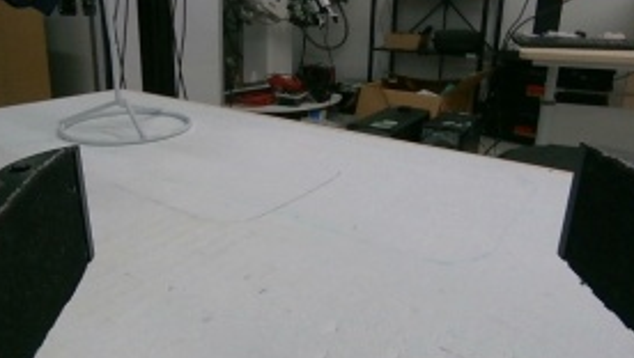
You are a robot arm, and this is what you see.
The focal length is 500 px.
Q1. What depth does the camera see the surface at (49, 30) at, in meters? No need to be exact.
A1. 2.25

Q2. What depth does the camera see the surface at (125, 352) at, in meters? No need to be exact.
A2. 0.20

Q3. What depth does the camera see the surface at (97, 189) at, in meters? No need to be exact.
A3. 0.35

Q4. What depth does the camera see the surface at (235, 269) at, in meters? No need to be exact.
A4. 0.26

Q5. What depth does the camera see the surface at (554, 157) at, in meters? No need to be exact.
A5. 1.19

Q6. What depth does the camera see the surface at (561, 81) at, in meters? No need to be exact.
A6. 2.48

